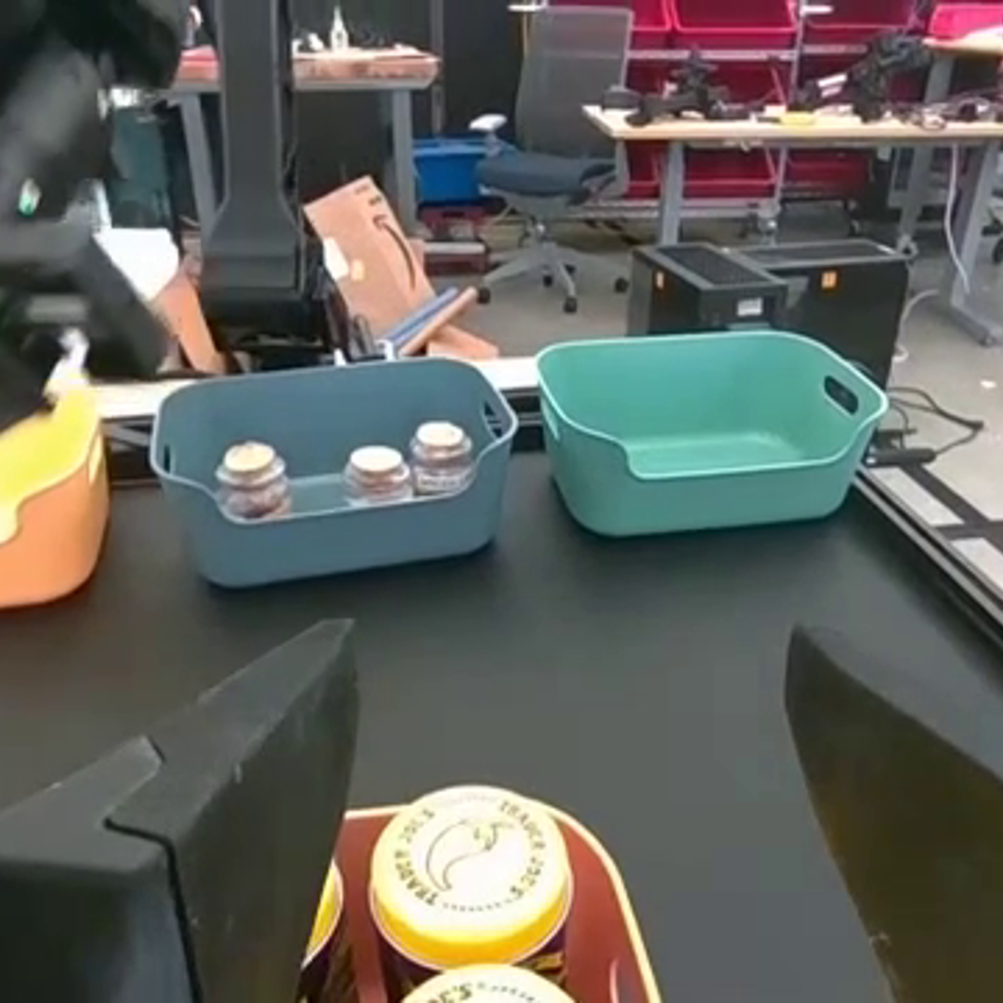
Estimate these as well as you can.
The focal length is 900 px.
Would you mind estimating how wide the blue tray at (319, 413) is? Report lengths in cm.
18.6
Which of these is closer to the viewer: the blue tray at (319, 413) or the tan-lidded jar at (469, 892)?
tan-lidded jar
From the camera, how far is the small spice jar at (444, 469)? Report lengths in cm.
54.2
